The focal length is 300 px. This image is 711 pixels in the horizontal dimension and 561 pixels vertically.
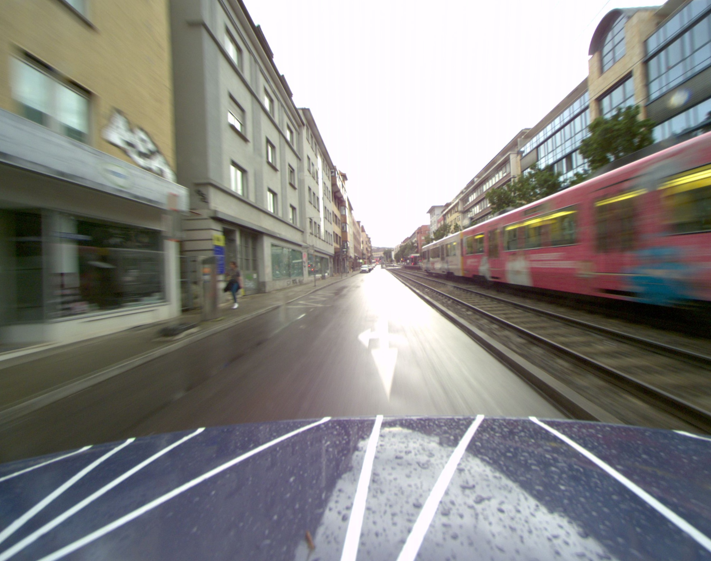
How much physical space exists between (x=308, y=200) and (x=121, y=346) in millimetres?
20717

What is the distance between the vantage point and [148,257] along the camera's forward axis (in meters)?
8.89

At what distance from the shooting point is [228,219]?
1222 centimetres

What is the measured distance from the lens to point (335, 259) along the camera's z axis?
48195 mm

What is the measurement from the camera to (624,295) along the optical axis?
6.05m

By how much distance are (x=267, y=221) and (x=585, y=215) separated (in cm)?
1503

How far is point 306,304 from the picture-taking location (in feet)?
44.1

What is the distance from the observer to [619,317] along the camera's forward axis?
6.76m

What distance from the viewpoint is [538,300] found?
10411 mm

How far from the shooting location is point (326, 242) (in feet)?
108

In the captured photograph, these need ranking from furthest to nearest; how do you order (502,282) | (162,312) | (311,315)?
1. (502,282)
2. (311,315)
3. (162,312)

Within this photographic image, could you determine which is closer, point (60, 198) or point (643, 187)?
point (643, 187)

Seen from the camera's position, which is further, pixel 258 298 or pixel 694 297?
pixel 258 298

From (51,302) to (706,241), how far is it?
11662mm

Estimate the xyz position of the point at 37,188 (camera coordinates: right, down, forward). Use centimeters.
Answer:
(-579, -171, 592)

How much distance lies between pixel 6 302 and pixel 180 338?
3.04 m

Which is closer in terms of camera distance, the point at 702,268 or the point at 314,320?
the point at 702,268

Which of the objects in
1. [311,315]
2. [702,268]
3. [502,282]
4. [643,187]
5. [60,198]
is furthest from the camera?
[502,282]

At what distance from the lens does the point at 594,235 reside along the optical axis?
7946mm

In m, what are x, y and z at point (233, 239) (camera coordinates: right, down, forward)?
(-5.22, -1.80, 13.38)

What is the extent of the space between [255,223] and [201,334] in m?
8.94

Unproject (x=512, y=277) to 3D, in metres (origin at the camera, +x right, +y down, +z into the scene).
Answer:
(6.39, -0.11, 11.51)

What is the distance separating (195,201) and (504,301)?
38.8 ft
